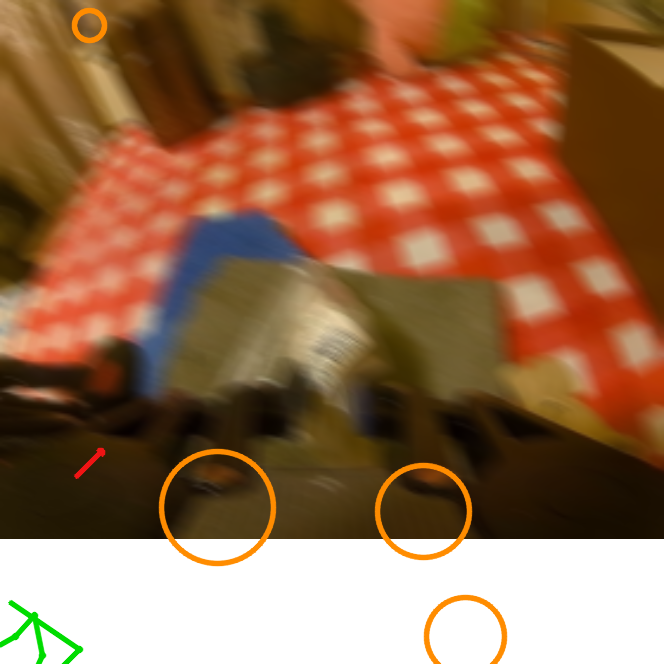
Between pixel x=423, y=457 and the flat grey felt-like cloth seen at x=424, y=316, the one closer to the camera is pixel x=423, y=457.
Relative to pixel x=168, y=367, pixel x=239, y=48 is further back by 189 millimeters.
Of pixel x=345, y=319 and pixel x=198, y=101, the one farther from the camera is pixel x=198, y=101.
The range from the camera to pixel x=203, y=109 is 409 millimeters.
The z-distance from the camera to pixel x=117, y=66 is 335 millimeters.
